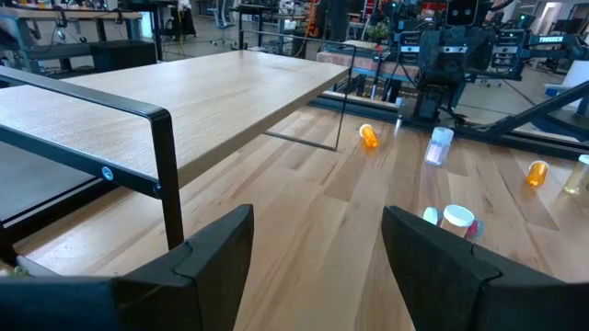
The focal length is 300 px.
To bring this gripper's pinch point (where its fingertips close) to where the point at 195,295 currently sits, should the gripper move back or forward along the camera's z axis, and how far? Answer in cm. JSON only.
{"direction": "back", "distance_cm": 5.3}

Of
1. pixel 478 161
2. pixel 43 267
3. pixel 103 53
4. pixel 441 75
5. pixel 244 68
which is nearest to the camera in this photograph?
pixel 43 267

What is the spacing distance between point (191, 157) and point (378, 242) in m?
0.249

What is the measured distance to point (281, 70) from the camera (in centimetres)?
39.7

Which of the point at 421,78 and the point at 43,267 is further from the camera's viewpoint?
the point at 421,78

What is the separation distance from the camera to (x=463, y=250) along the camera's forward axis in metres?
0.072

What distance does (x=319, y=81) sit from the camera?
0.364 metres

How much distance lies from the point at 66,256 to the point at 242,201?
18.5 centimetres

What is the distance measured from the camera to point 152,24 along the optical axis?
3.850 m

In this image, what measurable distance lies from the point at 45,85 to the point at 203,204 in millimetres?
233

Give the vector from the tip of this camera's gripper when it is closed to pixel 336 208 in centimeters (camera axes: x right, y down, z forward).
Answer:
(4.2, 3.3, 27.8)

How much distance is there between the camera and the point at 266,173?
0.450 m

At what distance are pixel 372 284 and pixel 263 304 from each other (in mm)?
105

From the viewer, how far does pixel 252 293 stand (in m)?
0.265

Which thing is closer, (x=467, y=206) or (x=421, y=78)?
(x=467, y=206)

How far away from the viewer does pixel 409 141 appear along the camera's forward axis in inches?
24.41

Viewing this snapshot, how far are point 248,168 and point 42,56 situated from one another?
3266 mm

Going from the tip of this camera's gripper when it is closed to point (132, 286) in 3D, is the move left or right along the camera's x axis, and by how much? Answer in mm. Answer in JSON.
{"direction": "left", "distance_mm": 31}

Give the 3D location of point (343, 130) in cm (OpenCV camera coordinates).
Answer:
(10.1, -8.1, 64.0)

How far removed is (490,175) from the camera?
0.514m

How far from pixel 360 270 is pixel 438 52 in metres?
0.415

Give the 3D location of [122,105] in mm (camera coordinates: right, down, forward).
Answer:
(-74, -27, 126)

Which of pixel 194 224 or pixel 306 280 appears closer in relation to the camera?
pixel 306 280

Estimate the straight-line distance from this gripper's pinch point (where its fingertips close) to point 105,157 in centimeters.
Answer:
11.6

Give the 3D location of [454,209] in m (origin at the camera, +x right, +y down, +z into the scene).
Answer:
(0.157, 0.041, 0.295)

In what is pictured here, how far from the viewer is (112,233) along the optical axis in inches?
12.17

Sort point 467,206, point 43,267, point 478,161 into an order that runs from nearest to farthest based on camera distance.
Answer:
point 43,267, point 467,206, point 478,161
